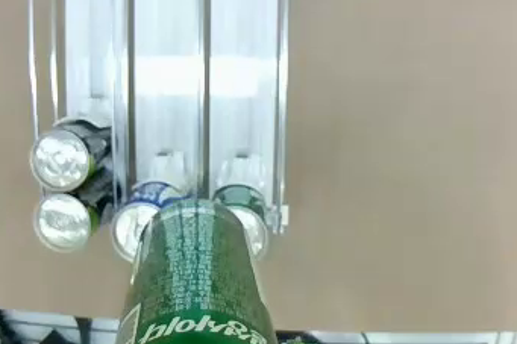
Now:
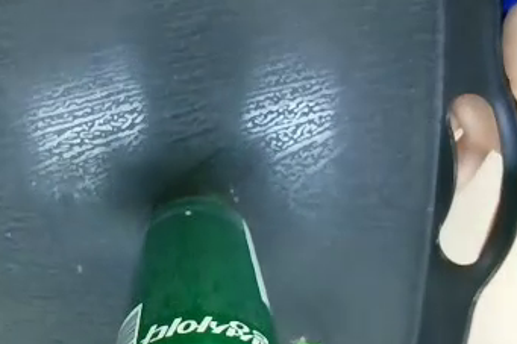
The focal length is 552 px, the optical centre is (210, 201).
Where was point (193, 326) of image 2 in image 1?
moved
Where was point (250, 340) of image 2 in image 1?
on the gripper
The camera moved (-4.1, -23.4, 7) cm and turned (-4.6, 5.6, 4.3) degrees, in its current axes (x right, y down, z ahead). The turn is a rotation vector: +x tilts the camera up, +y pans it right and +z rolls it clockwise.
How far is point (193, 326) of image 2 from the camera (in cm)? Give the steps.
Match in image 1: it moved, so can't triangulate
Estimated depth ≈ 13.0 cm
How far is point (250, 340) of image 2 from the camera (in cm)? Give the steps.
Match in image 1: it moves with the camera, so can't triangulate
Estimated depth ≈ 12.9 cm
